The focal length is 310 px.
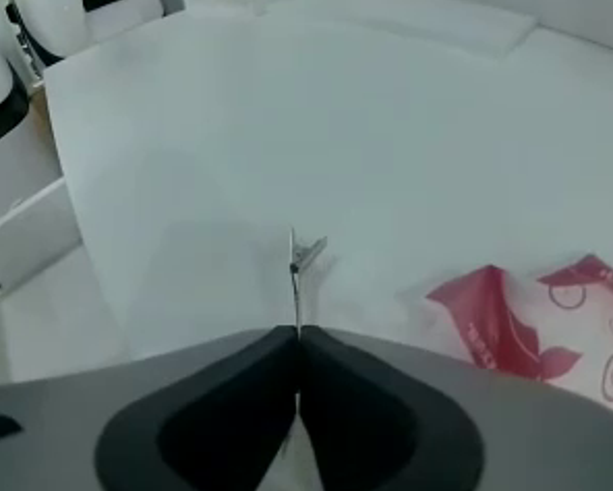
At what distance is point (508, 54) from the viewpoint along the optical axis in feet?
0.867

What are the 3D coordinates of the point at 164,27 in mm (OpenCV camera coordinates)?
(-283, -415, 480)

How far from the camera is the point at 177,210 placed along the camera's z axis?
0.179 m

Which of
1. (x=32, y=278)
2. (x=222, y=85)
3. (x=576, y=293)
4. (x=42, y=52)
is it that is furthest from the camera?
(x=42, y=52)

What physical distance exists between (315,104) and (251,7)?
1.185 feet

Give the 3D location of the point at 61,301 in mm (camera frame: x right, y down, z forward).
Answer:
(-266, 73, 296)

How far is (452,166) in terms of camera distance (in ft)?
0.581

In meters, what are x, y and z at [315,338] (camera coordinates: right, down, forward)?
(0.003, 0.032, 0.107)

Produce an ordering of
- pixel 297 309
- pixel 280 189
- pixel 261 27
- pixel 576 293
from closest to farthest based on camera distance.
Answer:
pixel 576 293 → pixel 297 309 → pixel 280 189 → pixel 261 27

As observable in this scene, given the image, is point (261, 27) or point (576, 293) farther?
point (261, 27)

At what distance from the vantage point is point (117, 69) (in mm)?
360

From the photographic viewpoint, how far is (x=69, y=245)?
0.331 m

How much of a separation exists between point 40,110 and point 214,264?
97.0cm

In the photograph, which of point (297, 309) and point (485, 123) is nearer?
point (297, 309)

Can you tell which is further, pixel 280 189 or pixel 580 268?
pixel 280 189

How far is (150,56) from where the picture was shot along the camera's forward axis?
0.368 m

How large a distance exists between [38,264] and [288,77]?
0.366m

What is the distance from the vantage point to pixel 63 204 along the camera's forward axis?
0.303 m

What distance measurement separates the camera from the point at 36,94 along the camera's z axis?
0.642m

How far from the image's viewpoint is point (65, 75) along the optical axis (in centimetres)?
39.8

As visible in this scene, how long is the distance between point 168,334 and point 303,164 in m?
0.123

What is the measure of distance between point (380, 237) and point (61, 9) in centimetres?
127.3

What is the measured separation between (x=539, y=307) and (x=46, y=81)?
687 mm
